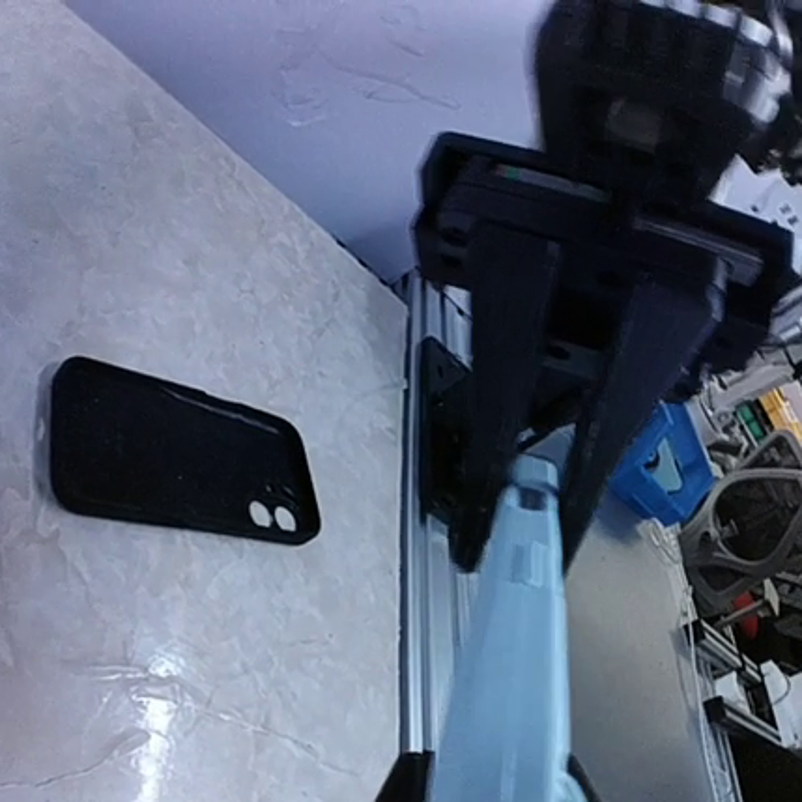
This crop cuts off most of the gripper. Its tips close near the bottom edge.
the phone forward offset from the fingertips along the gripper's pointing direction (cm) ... 19.0
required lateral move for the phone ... left
